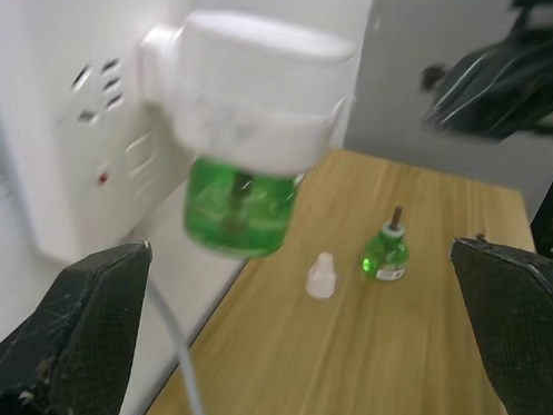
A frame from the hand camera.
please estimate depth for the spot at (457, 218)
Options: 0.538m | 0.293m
0.538m
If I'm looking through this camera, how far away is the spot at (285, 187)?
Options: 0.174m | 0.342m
0.174m
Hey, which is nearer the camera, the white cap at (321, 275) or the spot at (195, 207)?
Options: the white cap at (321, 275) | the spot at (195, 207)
the spot at (195, 207)
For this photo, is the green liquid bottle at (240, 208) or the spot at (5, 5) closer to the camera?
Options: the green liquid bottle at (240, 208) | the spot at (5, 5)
the spot at (5, 5)
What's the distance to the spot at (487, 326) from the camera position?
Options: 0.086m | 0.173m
0.086m
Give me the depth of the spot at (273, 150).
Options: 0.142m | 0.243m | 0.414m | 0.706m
0.142m
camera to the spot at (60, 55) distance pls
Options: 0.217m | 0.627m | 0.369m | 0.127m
0.127m
